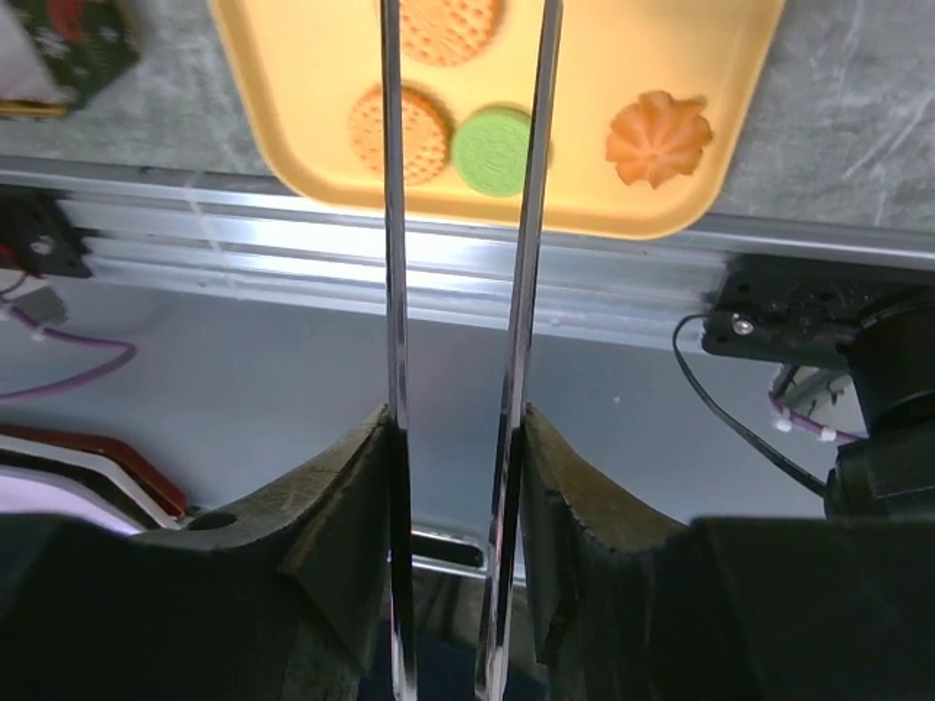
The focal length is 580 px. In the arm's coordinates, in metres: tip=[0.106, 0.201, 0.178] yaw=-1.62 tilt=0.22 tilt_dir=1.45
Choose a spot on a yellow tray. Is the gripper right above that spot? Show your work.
Yellow tray: at (303, 57)
Where the gripper would land: (549, 113)
Error right in the picture ≈ -0.113 m
Error up in the picture ≈ 0.016 m
Picture right, in the arm's axes = (cos(yaw), sin(yaw)) = (cos(-1.62), sin(-1.62)) = (-0.049, -0.999)
Picture up, in the arm's axes = (-sin(yaw), cos(yaw)) = (0.999, -0.049)
Move = error right × picture right + error up × picture up = -0.113 × (-0.049, -0.999) + 0.016 × (0.999, -0.049) = (0.022, 0.112) m
Target = tip + move = (0.106, 0.201) + (0.022, 0.112) = (0.128, 0.313) m
Length of the move = √(0.022² + 0.112²) = 0.114 m
Lined up (within 0.02 m)? 0.114 ≥ 0.02, so no
